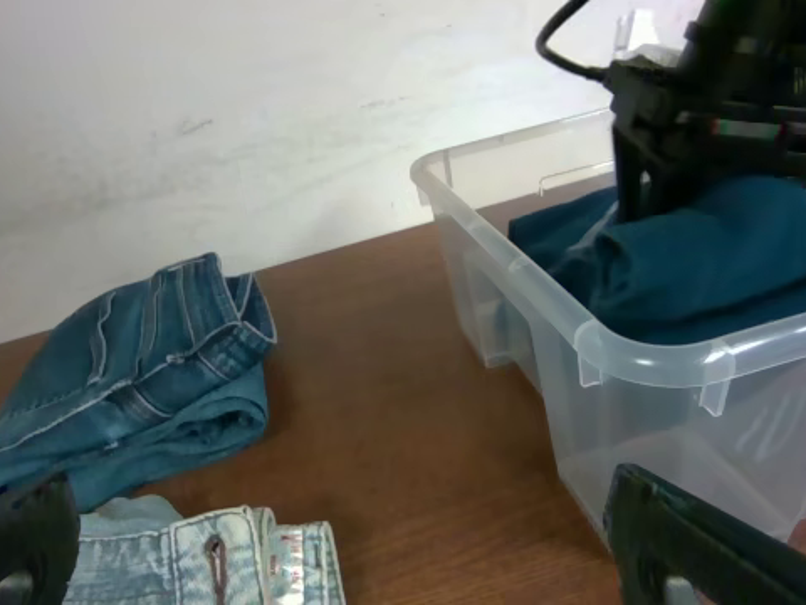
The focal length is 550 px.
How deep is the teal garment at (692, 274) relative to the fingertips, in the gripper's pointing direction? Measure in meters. 0.121 meters.
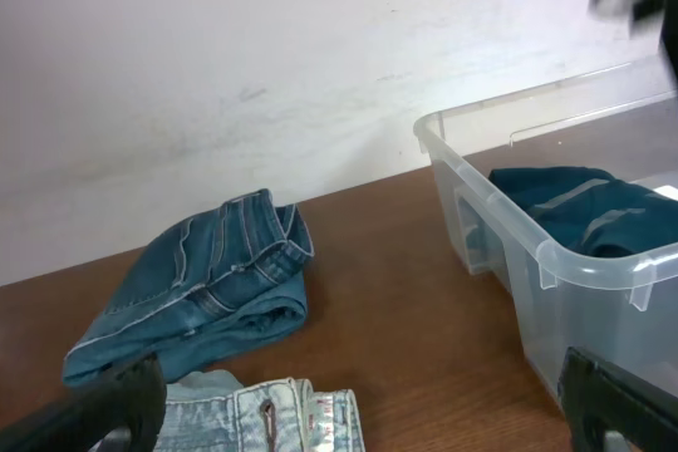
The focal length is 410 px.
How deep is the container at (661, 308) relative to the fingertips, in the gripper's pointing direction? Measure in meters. 0.078 meters.
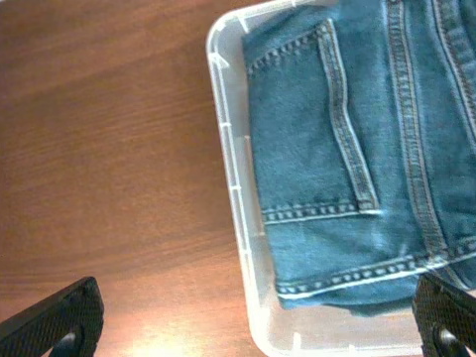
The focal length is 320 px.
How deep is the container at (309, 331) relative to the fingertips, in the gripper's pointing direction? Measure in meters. 0.113 meters.
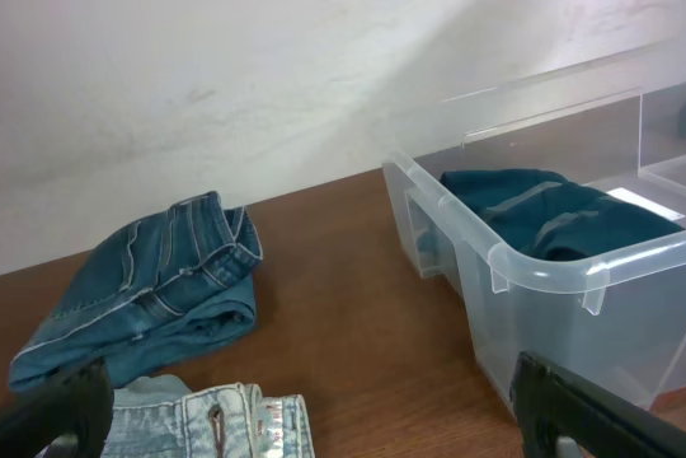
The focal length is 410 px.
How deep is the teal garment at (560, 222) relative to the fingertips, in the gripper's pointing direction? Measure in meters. 0.182 meters.
